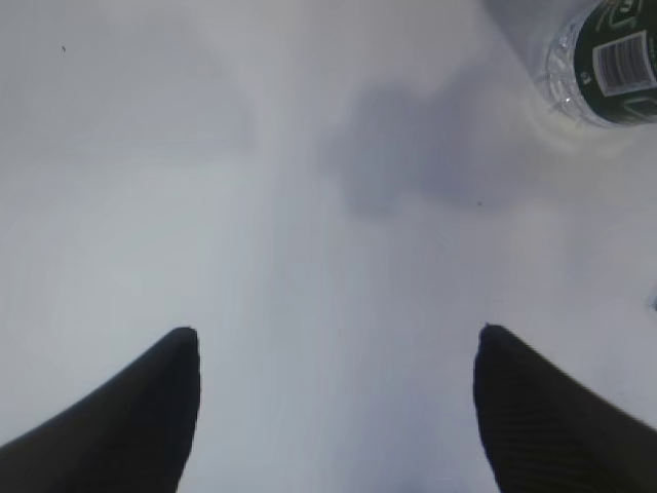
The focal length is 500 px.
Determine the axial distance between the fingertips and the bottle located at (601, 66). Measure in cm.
Still 11.7 cm.

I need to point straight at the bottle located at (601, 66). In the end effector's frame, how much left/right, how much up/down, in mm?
Move 108 mm to the right and 61 mm up.

